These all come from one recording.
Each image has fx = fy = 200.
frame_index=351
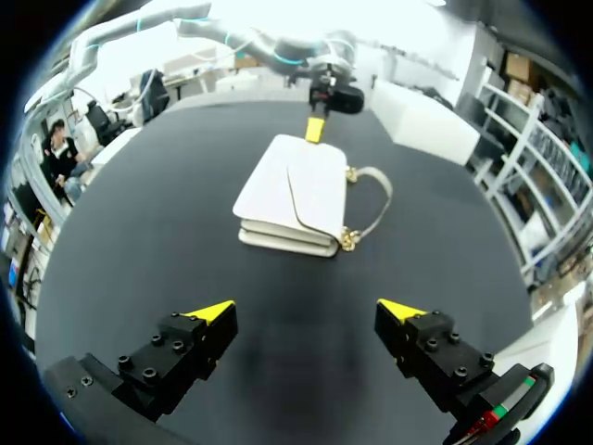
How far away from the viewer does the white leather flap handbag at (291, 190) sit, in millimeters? 244 millimetres
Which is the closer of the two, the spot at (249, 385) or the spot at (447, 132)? the spot at (249, 385)
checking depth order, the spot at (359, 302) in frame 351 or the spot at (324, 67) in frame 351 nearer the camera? the spot at (359, 302) in frame 351
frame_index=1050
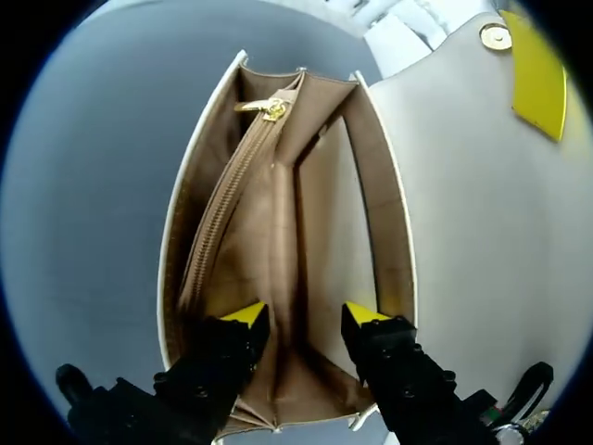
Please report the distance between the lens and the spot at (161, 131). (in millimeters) 136 millimetres
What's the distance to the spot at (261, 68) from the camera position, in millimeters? 195 millimetres
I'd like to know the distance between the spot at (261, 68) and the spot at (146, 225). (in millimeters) 239 millimetres
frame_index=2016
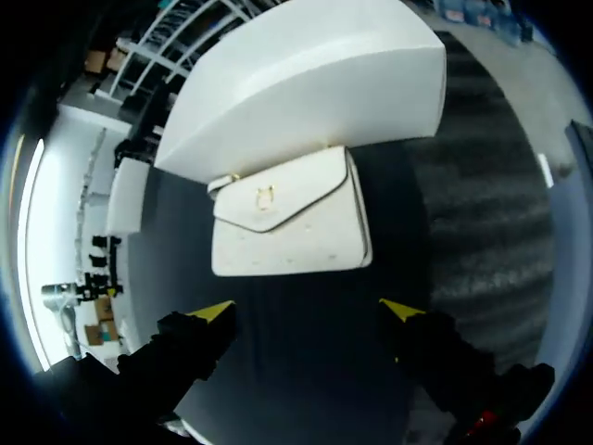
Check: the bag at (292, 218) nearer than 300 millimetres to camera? yes
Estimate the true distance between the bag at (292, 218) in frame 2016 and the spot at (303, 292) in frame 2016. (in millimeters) 110 millimetres
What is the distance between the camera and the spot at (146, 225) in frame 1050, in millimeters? 128 millimetres
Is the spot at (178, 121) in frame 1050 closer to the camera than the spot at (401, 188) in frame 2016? yes
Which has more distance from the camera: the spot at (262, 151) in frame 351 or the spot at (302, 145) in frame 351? the spot at (262, 151) in frame 351
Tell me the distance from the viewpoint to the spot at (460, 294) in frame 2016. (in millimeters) 165 millimetres
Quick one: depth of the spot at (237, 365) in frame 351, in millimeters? 168 millimetres
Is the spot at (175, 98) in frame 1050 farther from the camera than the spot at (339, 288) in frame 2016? no
